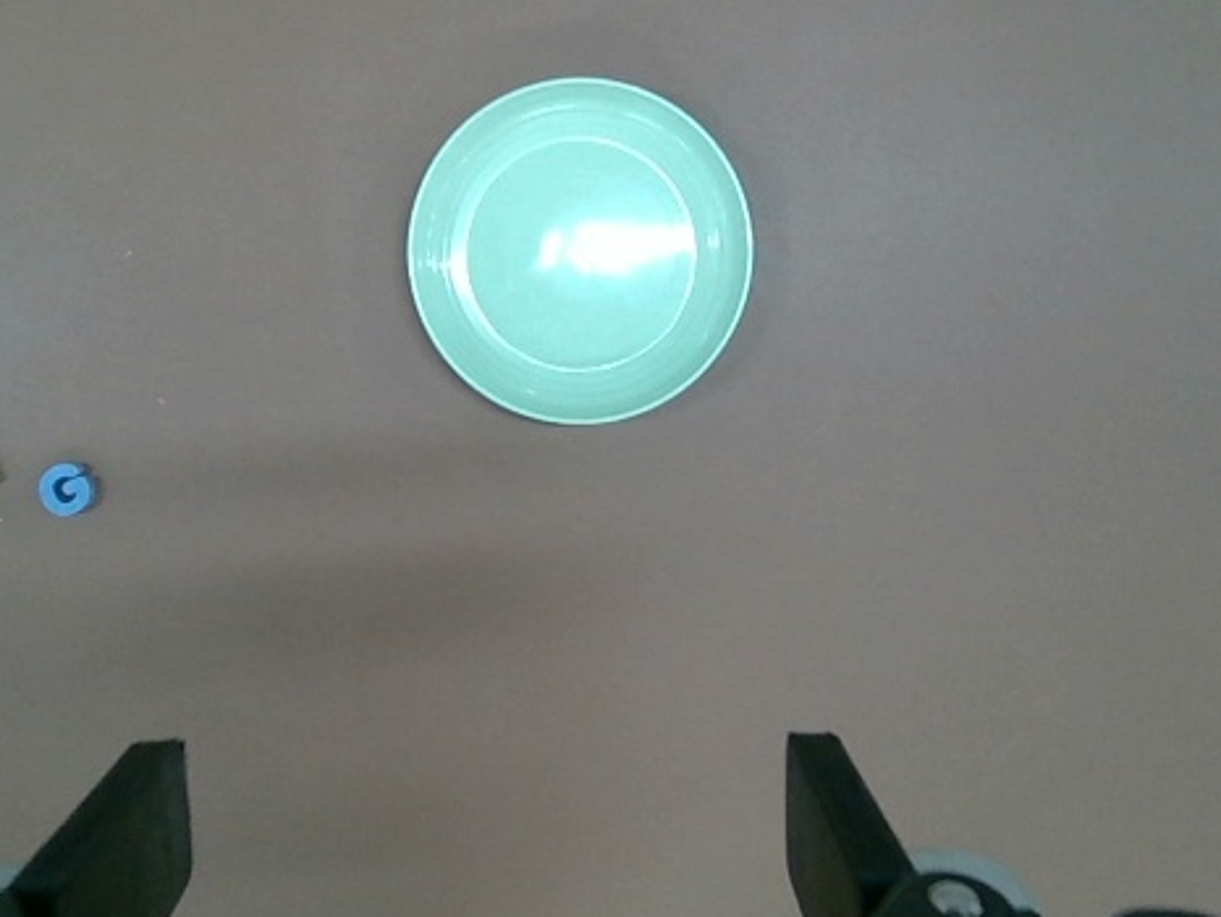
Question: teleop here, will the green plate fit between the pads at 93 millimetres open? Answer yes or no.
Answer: No.

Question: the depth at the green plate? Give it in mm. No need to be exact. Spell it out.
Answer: Five hundred ninety-nine millimetres.

